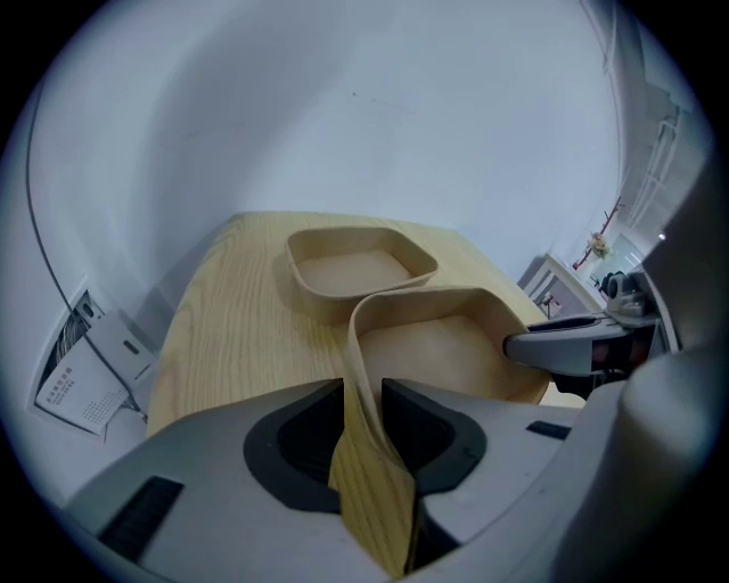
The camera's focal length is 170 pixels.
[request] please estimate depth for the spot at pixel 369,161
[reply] Roughly 29.6 cm.
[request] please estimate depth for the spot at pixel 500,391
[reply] Roughly 13.2 cm.
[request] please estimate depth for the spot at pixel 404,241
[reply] Roughly 23.7 cm.
